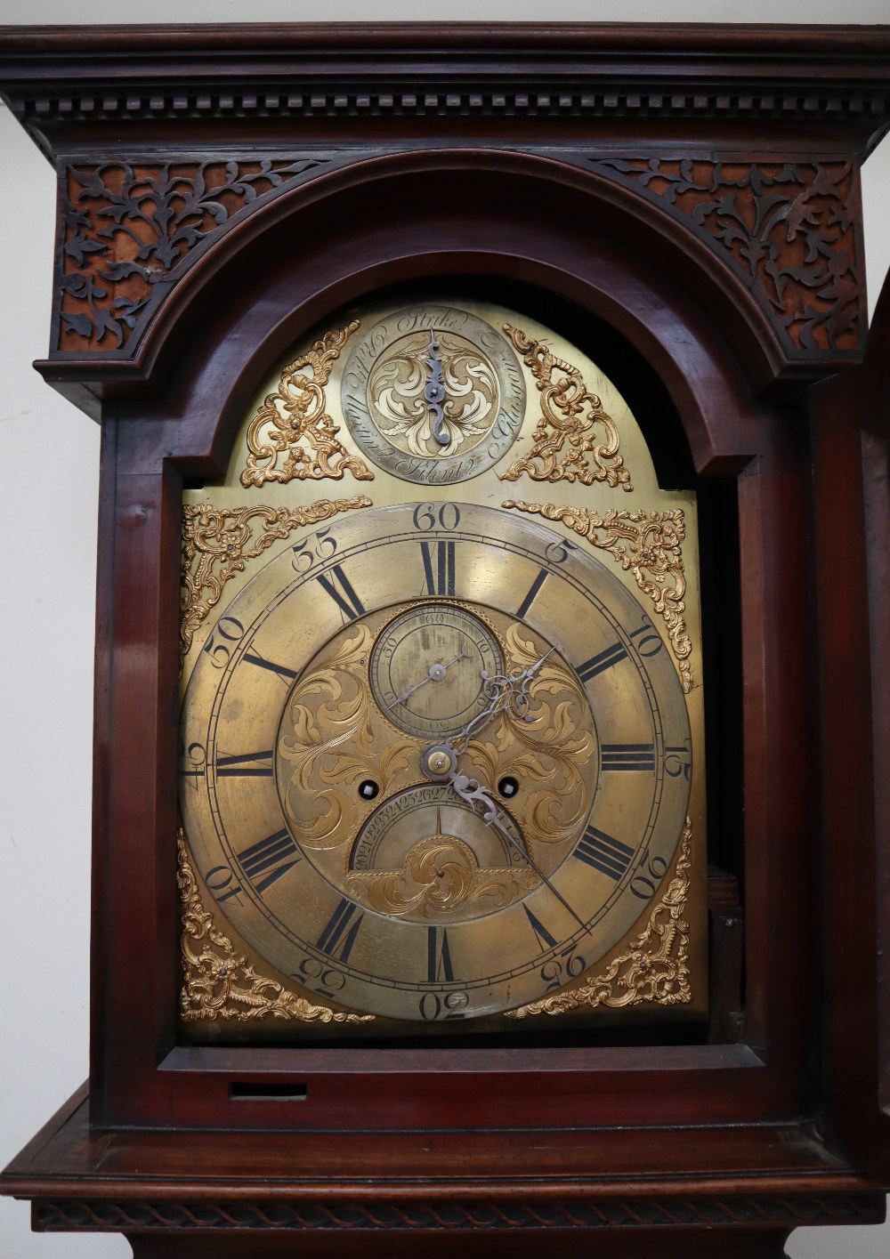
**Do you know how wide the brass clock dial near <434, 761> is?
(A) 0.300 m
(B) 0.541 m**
(A)

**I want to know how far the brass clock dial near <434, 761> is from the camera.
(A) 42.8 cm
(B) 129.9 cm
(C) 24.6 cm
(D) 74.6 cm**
(D)

